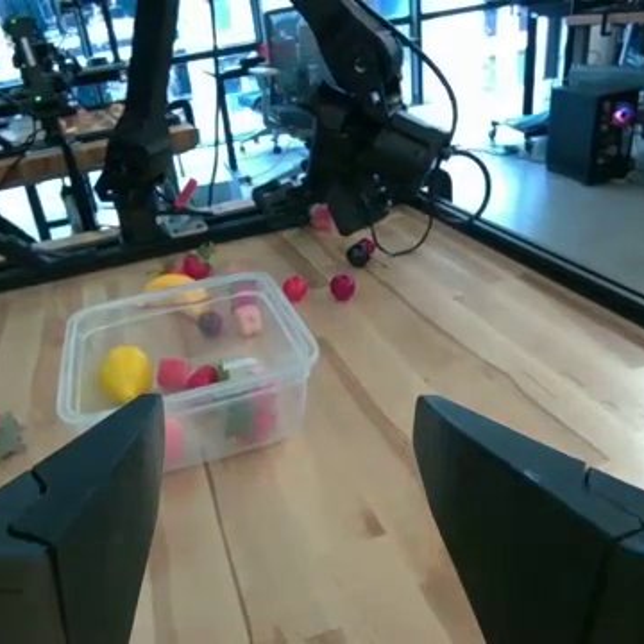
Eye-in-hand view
Compared with the fingertips, the lemon seen at (127,369) sits off to the side by 10.6 centimeters left.
The approach depth from the fingertips to the lemon seen at (127,369) is about 31.4 centimeters.
